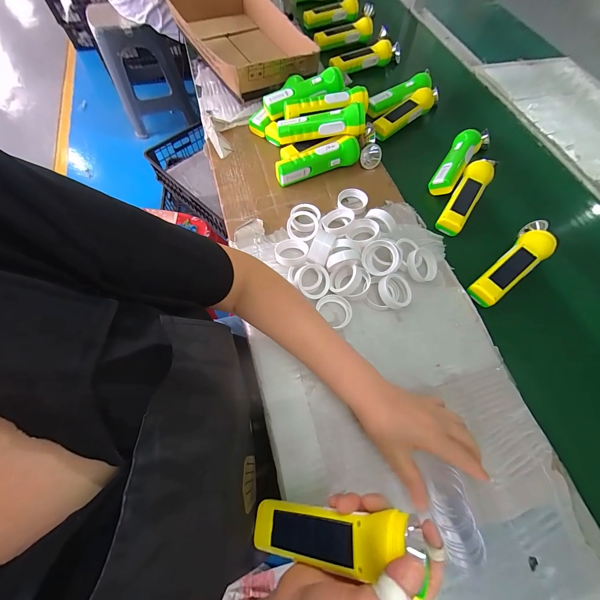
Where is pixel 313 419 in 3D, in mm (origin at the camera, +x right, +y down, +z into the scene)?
(17, 151, 339)

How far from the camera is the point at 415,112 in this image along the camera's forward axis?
545 mm

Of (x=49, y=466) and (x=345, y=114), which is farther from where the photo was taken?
(x=345, y=114)

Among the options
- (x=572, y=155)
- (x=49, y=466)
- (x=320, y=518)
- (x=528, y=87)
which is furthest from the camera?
(x=528, y=87)

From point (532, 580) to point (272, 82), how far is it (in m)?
0.846

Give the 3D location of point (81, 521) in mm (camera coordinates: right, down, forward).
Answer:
(-105, 106, 129)

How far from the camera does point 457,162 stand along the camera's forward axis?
485 mm

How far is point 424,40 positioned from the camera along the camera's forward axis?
25.87 inches

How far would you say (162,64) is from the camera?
3.519 ft

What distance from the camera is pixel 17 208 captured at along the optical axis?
0.435 feet

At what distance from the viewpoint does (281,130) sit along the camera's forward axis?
0.476 m

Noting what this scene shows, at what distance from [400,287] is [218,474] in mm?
324

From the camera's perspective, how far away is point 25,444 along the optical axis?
0.427ft

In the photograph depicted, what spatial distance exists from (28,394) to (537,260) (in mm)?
563

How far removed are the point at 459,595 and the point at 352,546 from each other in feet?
0.539

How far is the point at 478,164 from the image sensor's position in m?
0.473

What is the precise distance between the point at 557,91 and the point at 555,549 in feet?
2.678

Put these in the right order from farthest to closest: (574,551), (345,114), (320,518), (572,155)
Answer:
1. (572,155)
2. (345,114)
3. (574,551)
4. (320,518)

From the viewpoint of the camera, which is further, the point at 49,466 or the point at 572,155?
the point at 572,155

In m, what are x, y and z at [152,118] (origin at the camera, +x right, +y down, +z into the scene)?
(-0.734, -0.905, 1.340)

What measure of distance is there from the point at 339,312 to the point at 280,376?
0.417 feet

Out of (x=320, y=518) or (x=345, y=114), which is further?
(x=345, y=114)

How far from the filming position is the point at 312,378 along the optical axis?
14.34 inches
